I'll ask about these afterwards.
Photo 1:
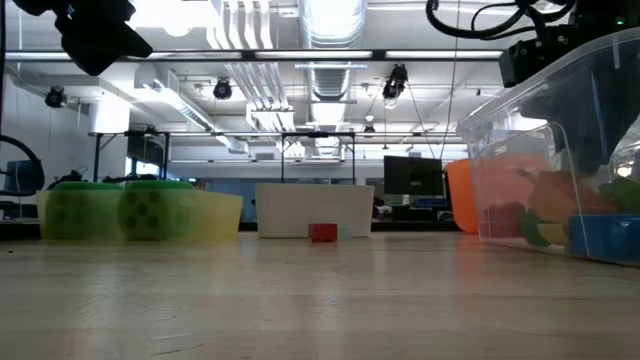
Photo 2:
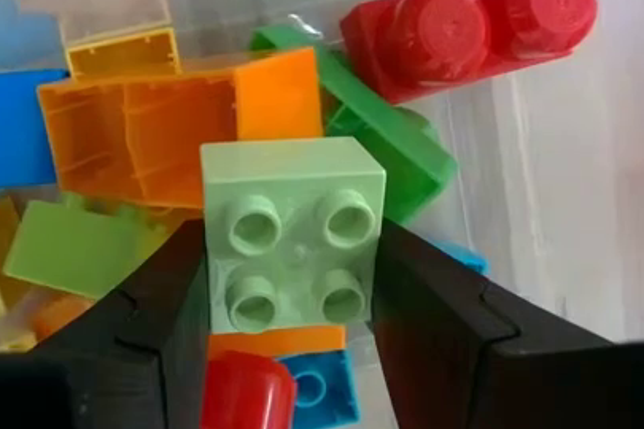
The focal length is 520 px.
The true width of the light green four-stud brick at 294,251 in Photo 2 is 31 millimeters.
